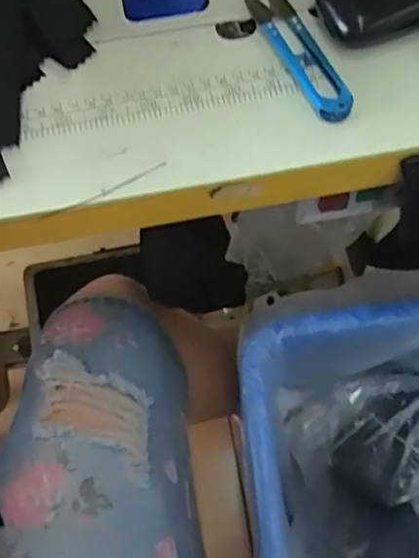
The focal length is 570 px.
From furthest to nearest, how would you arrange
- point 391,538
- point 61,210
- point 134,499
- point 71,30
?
1. point 391,538
2. point 134,499
3. point 71,30
4. point 61,210

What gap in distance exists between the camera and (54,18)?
1.190 feet

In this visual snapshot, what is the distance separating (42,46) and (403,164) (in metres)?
0.233

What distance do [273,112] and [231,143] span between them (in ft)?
0.111

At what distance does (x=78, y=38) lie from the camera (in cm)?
36.4

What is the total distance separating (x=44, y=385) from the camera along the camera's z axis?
496 mm

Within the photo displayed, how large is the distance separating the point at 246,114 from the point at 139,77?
0.237ft

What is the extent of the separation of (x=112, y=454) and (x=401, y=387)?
0.928ft

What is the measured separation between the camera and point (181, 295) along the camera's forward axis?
62.9cm

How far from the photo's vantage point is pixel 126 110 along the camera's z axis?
347mm

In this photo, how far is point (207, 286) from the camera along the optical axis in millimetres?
624

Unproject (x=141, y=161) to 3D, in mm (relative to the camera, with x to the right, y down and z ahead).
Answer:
(-39, -68, 333)

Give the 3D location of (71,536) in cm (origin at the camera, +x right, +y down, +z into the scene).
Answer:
(-9.8, 18.3, 41.6)

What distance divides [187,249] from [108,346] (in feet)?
0.472

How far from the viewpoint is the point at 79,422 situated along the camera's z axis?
0.471 m

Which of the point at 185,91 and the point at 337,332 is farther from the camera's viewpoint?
the point at 337,332

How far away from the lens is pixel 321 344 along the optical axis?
0.482m

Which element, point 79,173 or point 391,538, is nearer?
point 79,173

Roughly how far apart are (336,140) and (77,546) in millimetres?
327

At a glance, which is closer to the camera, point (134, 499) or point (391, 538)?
point (134, 499)

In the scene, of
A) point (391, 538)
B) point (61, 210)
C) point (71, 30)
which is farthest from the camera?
point (391, 538)

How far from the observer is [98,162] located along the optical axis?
0.334 meters

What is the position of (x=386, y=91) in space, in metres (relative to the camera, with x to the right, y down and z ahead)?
(0.107, -0.113, 0.337)
